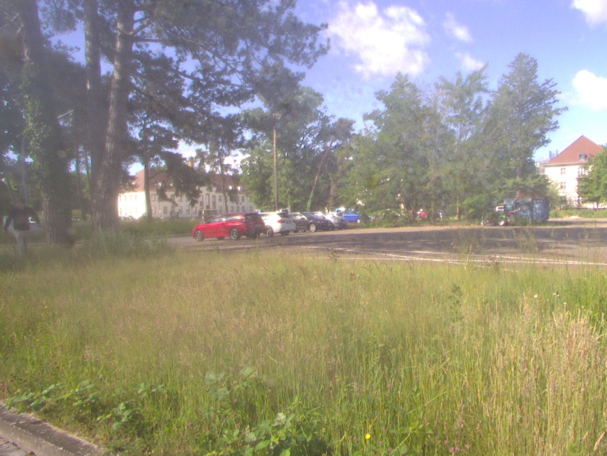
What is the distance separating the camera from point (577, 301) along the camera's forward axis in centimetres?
415

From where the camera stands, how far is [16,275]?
878 centimetres

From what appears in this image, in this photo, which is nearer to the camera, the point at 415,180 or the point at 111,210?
the point at 111,210

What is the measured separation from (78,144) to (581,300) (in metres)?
73.1

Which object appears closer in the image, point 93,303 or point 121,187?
point 93,303

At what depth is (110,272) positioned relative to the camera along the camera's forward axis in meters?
8.79

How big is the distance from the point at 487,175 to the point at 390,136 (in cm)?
693

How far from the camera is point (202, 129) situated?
65.2ft

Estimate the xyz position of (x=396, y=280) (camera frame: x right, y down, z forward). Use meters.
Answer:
(1.27, 0.68, 5.94)

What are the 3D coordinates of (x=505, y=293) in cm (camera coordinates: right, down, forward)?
(228, 71, 485)

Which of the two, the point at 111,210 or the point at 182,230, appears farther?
the point at 182,230

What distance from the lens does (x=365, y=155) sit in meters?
31.1

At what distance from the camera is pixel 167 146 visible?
1697 inches

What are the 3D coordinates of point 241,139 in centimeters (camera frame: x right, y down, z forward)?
(-258, -362, 1888)

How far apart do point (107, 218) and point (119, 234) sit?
217 cm

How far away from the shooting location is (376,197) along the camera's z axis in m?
29.2

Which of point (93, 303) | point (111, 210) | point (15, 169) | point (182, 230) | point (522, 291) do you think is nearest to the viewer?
point (522, 291)

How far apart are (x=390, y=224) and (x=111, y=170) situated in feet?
65.5

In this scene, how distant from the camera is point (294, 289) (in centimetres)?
586

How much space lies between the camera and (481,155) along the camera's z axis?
2631 centimetres

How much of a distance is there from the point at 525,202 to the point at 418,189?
24.4 ft

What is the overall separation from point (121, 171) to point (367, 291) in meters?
11.1

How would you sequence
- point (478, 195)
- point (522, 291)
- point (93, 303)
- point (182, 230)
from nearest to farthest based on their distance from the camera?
point (522, 291)
point (93, 303)
point (478, 195)
point (182, 230)
